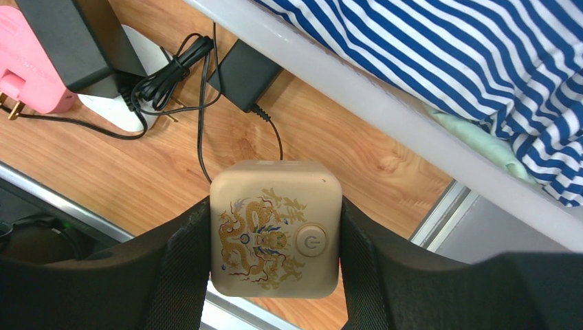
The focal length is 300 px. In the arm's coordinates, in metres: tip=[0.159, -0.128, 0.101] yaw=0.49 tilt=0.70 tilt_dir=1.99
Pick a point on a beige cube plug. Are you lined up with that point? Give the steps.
Beige cube plug: pixel (276, 199)
Where the gripper would land if lowered straight down: (277, 202)
Gap right in the image ≈ -0.001 m
Gap up in the image ≈ 0.012 m
Image right, in the arm's axes = (cos(yaw), sin(yaw)) = (cos(0.49), sin(0.49)) = (0.882, 0.471)
Image up, in the arm's axes = (-sin(yaw), cos(yaw)) = (-0.471, 0.882)
Move = gap right × image right + gap up × image up = -0.001 × (0.882, 0.471) + 0.012 × (-0.471, 0.882) = (-0.007, 0.010) m
Target = tip + move = (0.159, -0.128) + (-0.007, 0.010) = (0.152, -0.118) m
Length of the move = √((-0.007)² + 0.010²) = 0.012 m
Lined up (within 0.02 m)? 0.012 < 0.02, so yes
